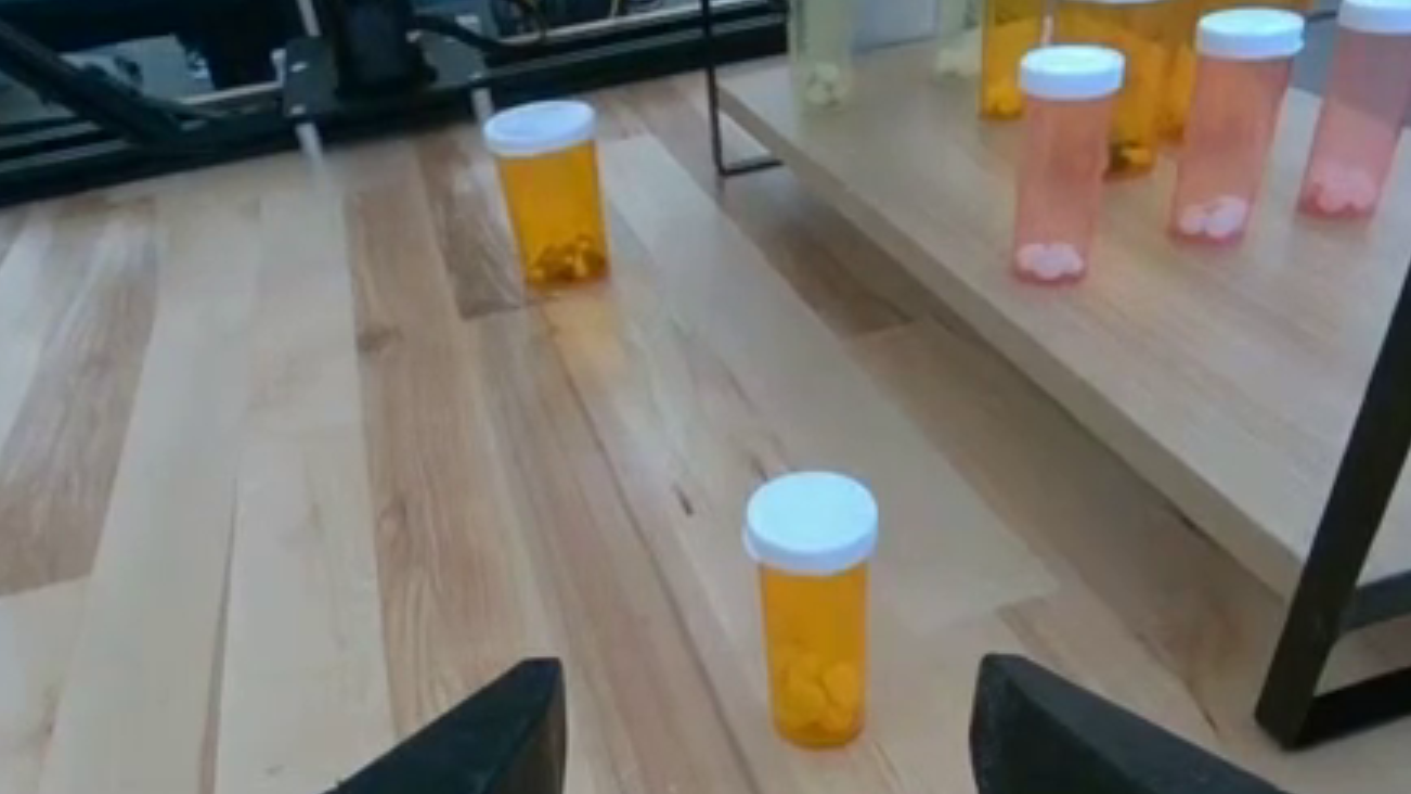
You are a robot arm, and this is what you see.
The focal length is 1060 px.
Tell me how wide the yellow bottle located at (811, 519) is. I need it in centimetres. Digits only. -> 2.2
Estimate the distance between the camera and the yellow bottle located at (811, 519). I need it in centimetres. Digits only. -> 21.5
